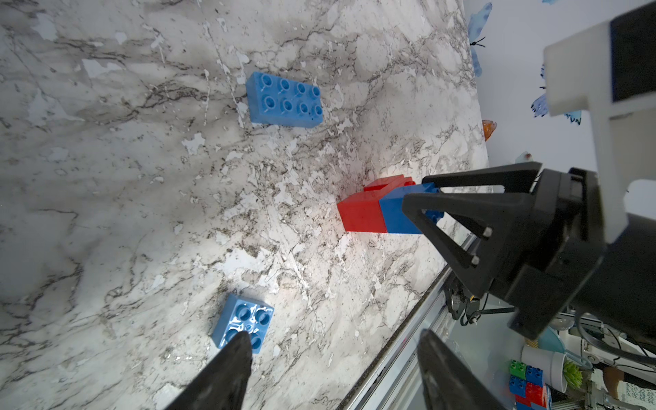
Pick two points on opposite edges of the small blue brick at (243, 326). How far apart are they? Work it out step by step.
Real span ≈ 3.6 cm
Opposite edges: (219, 318), (265, 334)
Span in pixels = √((265 − 219)² + (334 − 318)²) = 49 px
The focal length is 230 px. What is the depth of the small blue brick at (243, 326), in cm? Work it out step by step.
Distance from the camera = focal length × real span / span in pixels = 230 × 3.6 / 49 = 16.9 cm
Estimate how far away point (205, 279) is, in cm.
17.0
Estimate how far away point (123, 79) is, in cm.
14.4
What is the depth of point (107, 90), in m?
0.14
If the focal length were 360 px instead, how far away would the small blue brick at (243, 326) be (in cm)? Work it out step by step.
Distance from the camera = focal length × real span / span in pixels = 360 × 3.6 / 49 = 26.4 cm
